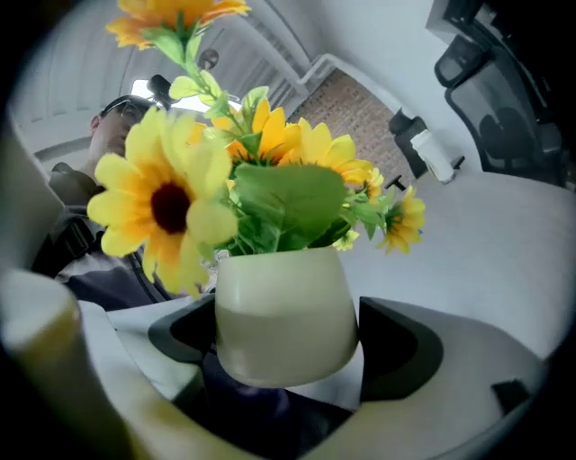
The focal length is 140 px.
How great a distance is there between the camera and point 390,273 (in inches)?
10.85

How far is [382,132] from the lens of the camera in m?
1.28

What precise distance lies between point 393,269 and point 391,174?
1775mm

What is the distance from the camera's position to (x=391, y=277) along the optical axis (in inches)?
10.29

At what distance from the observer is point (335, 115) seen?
1.47 m

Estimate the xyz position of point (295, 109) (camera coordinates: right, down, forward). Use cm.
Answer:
(13.9, -179.4, 165.1)

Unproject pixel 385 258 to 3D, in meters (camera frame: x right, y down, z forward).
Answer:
(0.284, 0.086, 0.334)

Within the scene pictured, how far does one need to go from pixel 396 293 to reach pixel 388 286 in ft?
0.11

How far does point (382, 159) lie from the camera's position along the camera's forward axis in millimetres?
1420

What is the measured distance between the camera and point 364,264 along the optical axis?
0.40 m

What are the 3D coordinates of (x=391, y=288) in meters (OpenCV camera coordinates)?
(0.227, 0.132, 0.238)

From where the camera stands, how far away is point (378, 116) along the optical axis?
4.010 ft

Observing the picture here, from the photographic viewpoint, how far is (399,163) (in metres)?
1.33

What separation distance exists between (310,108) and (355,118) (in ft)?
2.19

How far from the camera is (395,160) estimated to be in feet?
4.39
